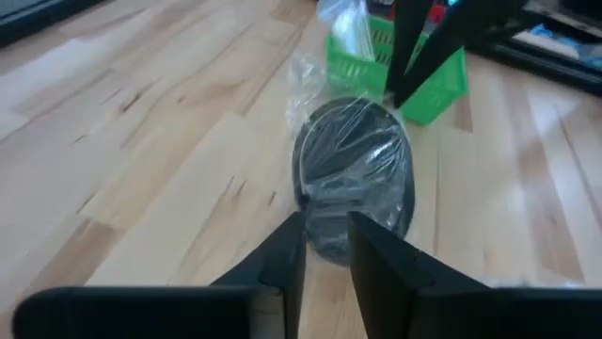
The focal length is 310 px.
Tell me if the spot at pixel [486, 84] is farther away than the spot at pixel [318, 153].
Yes
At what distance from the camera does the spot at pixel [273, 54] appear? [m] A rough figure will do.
Around 0.39 metres
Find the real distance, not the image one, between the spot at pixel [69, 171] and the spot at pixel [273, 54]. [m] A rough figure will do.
Around 0.26 metres
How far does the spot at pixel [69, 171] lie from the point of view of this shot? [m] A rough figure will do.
Around 0.23 metres
